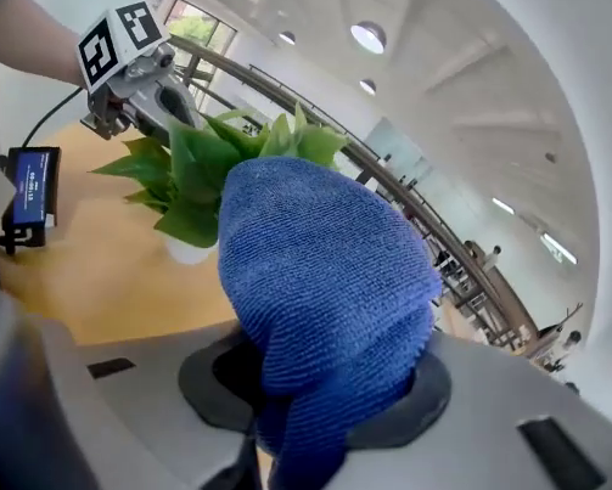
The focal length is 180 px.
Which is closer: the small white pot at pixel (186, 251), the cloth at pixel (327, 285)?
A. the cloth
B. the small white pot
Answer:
A.
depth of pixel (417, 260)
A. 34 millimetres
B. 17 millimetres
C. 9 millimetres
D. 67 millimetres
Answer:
D.
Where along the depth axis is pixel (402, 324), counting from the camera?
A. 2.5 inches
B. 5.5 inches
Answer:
A.
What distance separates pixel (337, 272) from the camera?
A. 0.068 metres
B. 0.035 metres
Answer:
A.
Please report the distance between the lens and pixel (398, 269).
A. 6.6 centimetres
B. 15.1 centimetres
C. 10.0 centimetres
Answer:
A.
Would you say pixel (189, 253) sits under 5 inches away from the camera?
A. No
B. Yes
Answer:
A.
